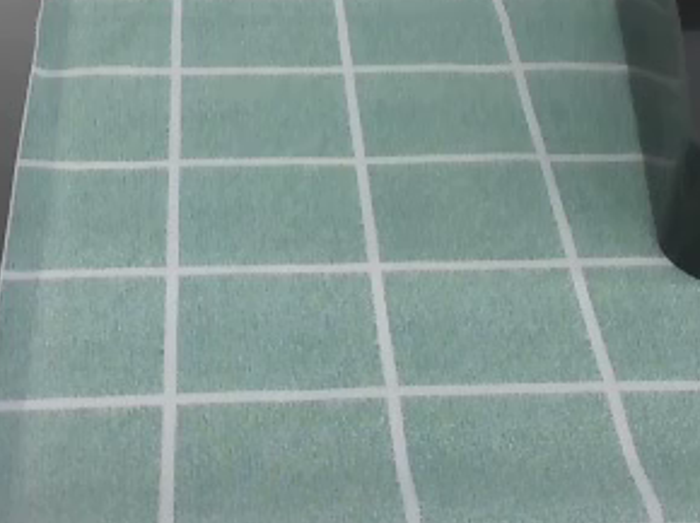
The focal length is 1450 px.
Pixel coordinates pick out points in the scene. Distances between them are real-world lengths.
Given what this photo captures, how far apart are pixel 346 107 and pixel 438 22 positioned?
0.055 metres

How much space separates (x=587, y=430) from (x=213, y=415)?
0.278 feet

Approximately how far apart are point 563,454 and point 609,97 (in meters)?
0.142

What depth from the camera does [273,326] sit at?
356 mm

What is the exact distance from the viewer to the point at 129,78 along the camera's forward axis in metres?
0.431

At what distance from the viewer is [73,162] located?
1.313ft

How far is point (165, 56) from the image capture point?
44.1 cm

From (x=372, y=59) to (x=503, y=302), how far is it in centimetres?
11.2

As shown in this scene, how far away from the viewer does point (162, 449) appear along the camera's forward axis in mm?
326

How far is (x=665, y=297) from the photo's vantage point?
0.368m

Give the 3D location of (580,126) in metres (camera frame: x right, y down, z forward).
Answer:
(0.067, -0.039, 0.421)

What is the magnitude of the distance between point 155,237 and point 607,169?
127 mm

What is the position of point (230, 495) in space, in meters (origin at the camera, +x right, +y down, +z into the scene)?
(-0.026, 0.050, 0.318)

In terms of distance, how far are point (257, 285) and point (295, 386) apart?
36 mm

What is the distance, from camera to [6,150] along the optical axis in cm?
72.2

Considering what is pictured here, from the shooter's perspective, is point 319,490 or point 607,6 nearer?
point 319,490

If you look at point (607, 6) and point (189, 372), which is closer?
point (189, 372)

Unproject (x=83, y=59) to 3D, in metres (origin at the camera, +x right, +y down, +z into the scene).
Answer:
(-0.081, -0.062, 0.438)

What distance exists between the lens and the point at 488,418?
33.7 cm

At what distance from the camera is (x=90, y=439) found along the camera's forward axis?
1.075 ft
